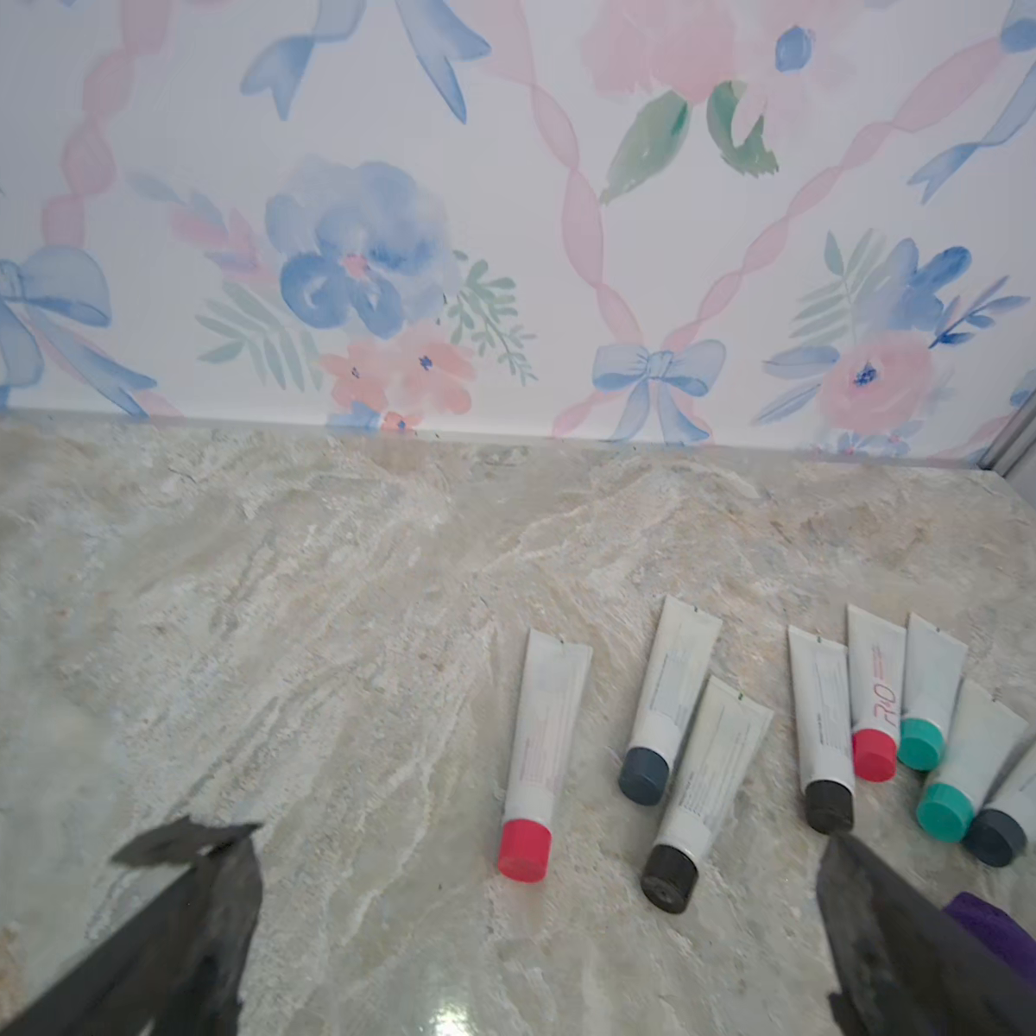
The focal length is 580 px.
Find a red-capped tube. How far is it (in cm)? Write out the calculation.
Pixel: (546, 735)
Opposite edges: (511, 879), (561, 640)
Size in the image = √((561 - 511)² + (879 - 640)²) = 244 px
Actual size ≈ 14.1 cm
Distance from the camera = focal length · actual size / size in the image = 580 · 14.1 / 244 = 33.5 cm
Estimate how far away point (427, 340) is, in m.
0.518
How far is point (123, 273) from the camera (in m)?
0.441
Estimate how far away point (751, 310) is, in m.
0.552
